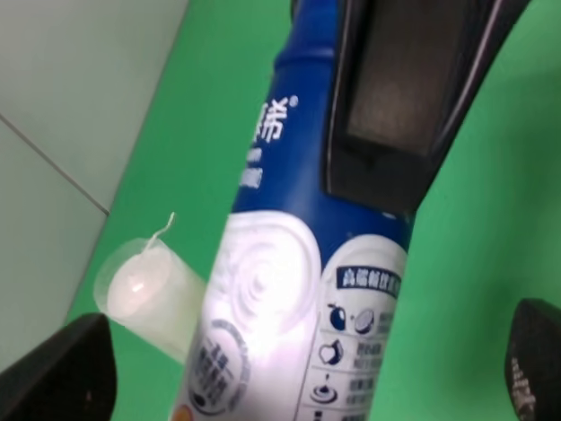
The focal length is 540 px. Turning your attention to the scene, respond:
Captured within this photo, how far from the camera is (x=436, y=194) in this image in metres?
0.351

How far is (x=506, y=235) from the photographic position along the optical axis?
1.038ft

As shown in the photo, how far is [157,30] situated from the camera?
0.669 m

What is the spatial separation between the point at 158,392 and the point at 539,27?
14.11 inches

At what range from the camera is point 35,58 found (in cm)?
54.6

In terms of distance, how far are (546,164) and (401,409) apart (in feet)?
0.541

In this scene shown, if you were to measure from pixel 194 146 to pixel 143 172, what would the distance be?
0.061 metres

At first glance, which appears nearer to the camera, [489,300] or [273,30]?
[489,300]

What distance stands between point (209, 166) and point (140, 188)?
80 mm

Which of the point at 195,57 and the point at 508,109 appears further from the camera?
the point at 195,57

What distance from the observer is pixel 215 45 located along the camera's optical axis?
1.952 feet

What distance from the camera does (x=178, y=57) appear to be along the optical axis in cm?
62.3

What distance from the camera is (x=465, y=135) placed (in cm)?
36.2

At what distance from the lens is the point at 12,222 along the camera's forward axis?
1.753ft

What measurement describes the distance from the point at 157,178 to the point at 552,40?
35.9 cm

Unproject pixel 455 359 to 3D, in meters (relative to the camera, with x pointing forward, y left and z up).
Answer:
(0.297, -0.094, -0.080)

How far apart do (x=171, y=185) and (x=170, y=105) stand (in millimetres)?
115

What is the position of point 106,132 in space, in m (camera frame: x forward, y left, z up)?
(0.607, 0.193, 0.086)

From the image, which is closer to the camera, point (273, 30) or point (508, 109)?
point (508, 109)

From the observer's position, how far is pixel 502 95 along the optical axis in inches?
14.27

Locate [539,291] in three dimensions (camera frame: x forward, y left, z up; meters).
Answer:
(0.294, -0.138, -0.043)
